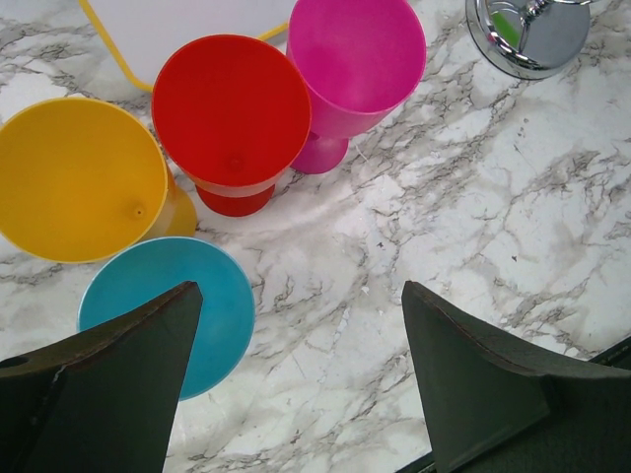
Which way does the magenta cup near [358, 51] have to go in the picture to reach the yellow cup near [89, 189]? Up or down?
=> Down.
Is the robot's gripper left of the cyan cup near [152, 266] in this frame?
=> No.
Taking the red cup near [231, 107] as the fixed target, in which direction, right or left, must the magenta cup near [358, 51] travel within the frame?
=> Left.
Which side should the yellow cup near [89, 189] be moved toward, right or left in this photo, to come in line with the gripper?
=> Right.
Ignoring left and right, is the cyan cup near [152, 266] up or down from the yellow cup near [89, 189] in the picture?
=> Down.
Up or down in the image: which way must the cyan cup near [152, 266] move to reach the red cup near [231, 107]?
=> Up.
